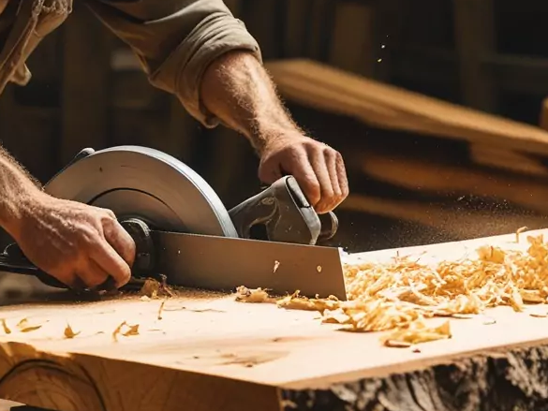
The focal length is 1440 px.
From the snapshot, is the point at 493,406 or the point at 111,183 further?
the point at 111,183

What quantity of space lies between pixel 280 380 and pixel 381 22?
140 inches

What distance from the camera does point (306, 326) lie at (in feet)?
7.28

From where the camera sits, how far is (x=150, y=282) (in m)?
2.53

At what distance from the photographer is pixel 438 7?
5.25m

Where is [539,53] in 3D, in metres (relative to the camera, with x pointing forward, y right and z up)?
(4.93, 0.92, 0.52)

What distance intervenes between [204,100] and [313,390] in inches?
58.3

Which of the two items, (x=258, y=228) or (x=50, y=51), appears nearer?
(x=258, y=228)

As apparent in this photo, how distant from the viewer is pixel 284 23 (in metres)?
5.50

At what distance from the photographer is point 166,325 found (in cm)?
223

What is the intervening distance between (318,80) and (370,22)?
1.10 feet

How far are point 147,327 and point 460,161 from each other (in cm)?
264

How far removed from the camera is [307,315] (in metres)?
2.32

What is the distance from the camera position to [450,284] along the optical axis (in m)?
2.49

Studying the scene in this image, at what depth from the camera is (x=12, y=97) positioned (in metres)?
6.05

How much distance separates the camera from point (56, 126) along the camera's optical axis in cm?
608

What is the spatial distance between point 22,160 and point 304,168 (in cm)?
345

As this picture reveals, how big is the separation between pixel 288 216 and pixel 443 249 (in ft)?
1.73

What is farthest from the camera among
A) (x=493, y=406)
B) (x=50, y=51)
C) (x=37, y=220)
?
(x=50, y=51)

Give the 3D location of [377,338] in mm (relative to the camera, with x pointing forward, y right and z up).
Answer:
(2105, 151, -195)

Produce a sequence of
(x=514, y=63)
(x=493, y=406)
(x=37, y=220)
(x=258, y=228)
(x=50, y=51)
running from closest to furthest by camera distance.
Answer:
(x=493, y=406) → (x=37, y=220) → (x=258, y=228) → (x=514, y=63) → (x=50, y=51)

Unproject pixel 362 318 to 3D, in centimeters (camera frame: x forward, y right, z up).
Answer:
(219, 13, -17)

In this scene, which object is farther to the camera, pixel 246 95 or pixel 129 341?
pixel 246 95
